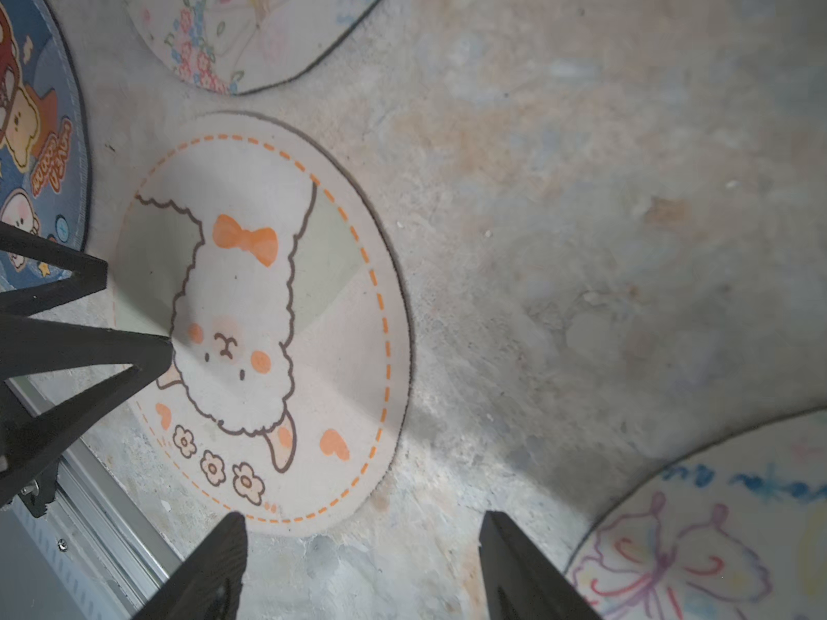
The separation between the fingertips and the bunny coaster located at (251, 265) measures 11 centimeters.
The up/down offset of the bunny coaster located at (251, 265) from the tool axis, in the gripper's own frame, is 4 centimeters up.
